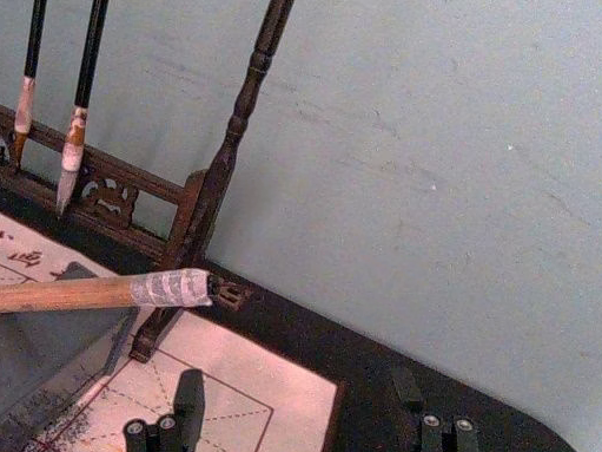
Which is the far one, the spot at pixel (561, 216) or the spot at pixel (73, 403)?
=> spot at pixel (561, 216)
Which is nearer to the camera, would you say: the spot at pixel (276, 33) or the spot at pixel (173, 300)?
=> spot at pixel (173, 300)
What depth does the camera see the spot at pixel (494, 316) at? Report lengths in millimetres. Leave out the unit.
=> 416
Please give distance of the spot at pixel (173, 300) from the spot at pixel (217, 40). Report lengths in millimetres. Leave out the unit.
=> 278
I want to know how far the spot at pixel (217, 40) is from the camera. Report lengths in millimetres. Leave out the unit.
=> 389
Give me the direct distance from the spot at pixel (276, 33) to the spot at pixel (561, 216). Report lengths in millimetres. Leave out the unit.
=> 266
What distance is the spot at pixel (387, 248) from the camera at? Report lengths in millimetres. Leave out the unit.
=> 416
